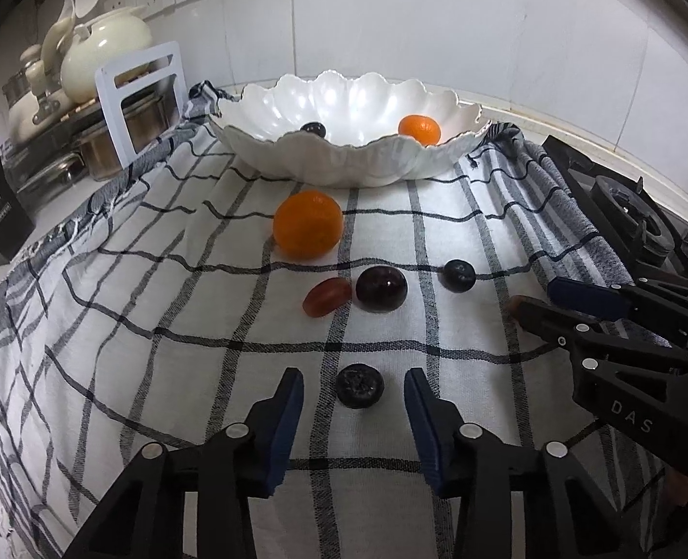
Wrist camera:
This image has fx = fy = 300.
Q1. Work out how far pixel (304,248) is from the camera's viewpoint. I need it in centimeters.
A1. Roughly 18.1 cm.

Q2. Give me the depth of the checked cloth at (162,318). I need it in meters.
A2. Roughly 0.164 m.

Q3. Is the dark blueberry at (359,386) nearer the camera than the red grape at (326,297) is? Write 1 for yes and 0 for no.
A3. 1

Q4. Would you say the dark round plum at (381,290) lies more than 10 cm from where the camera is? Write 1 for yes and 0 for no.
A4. 1

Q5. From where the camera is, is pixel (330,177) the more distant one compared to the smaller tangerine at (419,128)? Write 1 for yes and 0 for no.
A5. 0

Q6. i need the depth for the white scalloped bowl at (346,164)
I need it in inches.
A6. Roughly 7.8 in.

